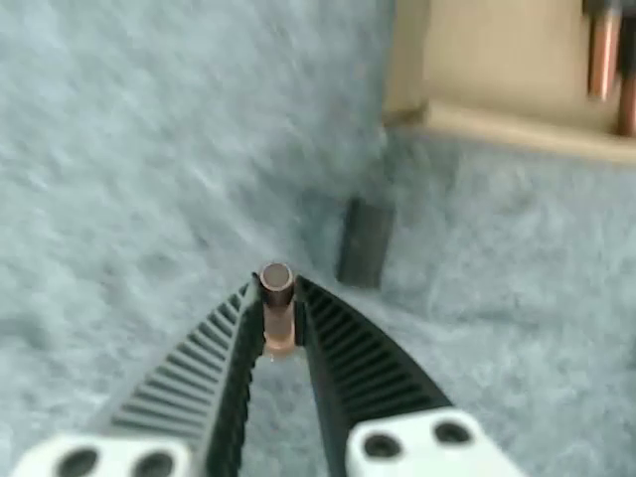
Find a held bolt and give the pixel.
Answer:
(275, 303)

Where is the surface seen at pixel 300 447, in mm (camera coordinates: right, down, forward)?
(-7, 89, 194)

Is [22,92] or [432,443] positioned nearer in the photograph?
[432,443]

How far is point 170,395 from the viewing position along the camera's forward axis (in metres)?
0.086

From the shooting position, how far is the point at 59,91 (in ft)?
0.549

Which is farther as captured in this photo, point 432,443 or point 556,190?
point 556,190

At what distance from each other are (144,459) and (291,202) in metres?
0.125

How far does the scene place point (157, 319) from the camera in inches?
7.07

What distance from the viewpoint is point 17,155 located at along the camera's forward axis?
0.167m

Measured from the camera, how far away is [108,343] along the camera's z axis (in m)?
0.178

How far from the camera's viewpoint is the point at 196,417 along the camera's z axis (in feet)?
0.264

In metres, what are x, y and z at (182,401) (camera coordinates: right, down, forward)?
(-0.025, 0.030, 0.084)

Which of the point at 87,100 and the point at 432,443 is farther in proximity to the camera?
the point at 87,100

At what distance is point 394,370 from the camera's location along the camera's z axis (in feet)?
0.303

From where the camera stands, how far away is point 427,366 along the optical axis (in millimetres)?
198

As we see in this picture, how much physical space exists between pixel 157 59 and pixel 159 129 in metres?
0.026

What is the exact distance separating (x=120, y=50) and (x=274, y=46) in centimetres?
5.8

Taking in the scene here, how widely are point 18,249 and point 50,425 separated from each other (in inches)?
2.78
